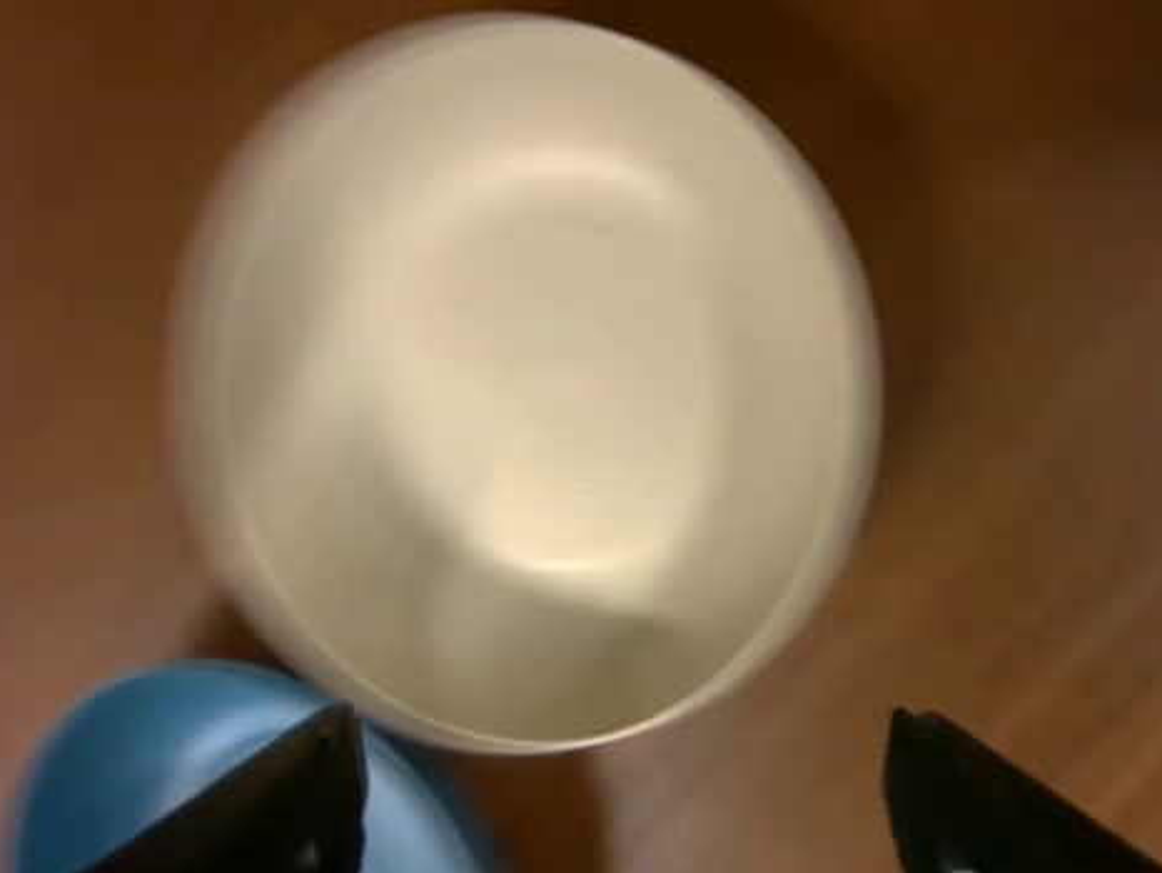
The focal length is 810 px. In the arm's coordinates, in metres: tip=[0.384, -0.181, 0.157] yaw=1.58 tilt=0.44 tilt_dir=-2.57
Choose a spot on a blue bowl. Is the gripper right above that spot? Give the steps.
Blue bowl: at (168, 727)
Spot straight below the gripper: (771, 534)
Offset right in the picture ≈ -0.218 m
Offset up in the picture ≈ -0.082 m
Picture right, in the arm's axes = (cos(yaw), sin(yaw)) = (cos(1.58), sin(1.58)) = (-0.009, 1.000)
Picture up, in the arm's axes = (-sin(yaw), cos(yaw)) = (-1.000, -0.009)
Move = offset right × picture right + offset up × picture up = -0.218 × (-0.009, 1.000) + (-0.082) × (-1.000, -0.009) = (0.084, -0.217) m
New position = tip + move = (0.384, -0.181) + (0.084, -0.217) = (0.468, -0.398) m
Distance to move = √(0.084² + (-0.217)²) = 0.233 m
Lined up (within 0.02 m)? 0.233 ≥ 0.02, so no
